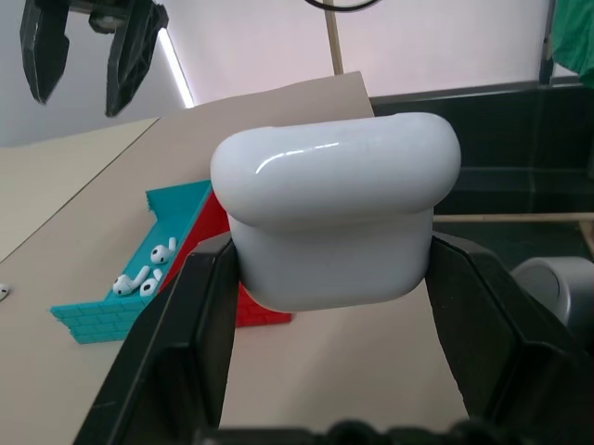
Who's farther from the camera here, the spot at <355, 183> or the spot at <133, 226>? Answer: The spot at <133, 226>
